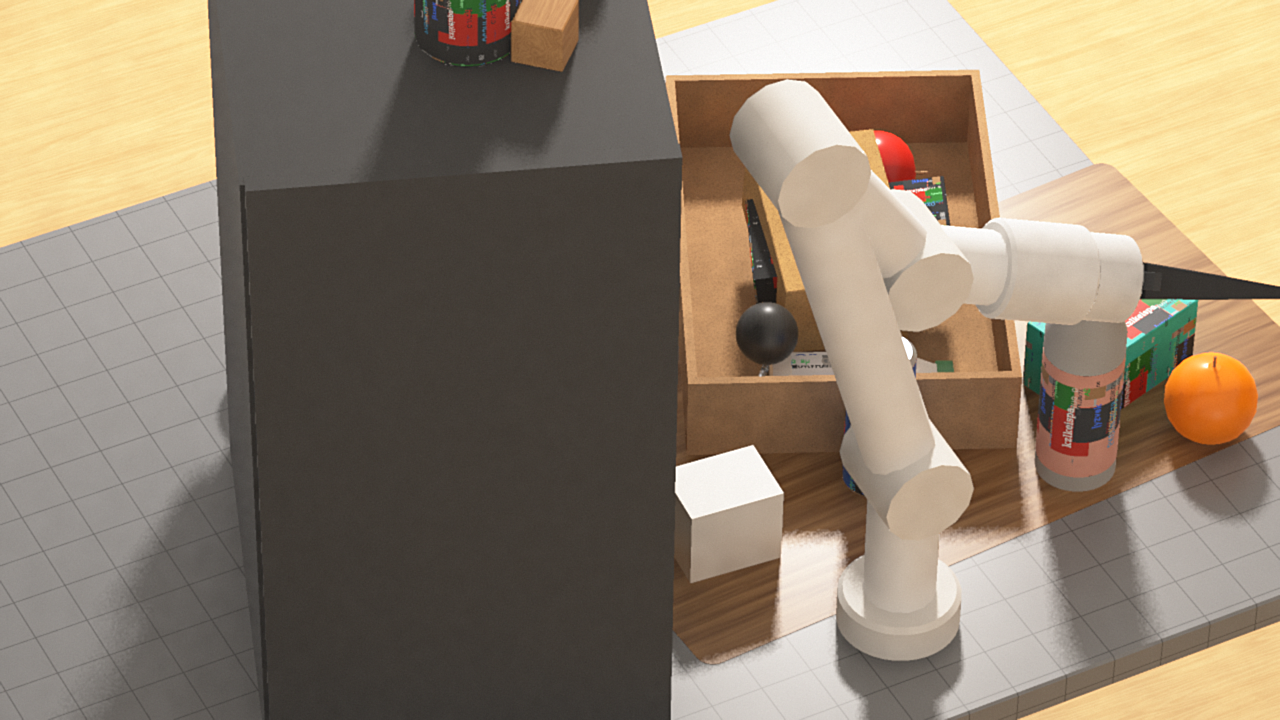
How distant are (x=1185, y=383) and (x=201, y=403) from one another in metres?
0.78

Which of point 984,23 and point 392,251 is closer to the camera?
point 392,251

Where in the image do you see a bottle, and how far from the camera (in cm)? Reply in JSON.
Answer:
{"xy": [1080, 403], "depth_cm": 438.3}

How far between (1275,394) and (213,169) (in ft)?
5.07

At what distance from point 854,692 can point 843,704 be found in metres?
0.01

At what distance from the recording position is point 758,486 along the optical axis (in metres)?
4.35

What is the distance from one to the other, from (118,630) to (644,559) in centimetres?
44.7

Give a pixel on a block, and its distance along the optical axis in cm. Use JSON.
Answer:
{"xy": [545, 33], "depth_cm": 392.5}

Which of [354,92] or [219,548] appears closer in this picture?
[354,92]

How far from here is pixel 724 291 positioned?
15.131 ft

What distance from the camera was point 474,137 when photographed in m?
3.89

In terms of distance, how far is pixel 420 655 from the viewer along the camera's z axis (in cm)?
416.1

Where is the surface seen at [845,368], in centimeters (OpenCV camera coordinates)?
(14.8, 0.6, 410.9)

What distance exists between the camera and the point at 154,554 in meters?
4.38

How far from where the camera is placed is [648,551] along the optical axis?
412.1cm

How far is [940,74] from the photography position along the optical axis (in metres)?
4.71

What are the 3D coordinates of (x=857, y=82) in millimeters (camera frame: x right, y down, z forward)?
(180, -229, 4708)

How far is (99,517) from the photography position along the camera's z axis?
4.41m
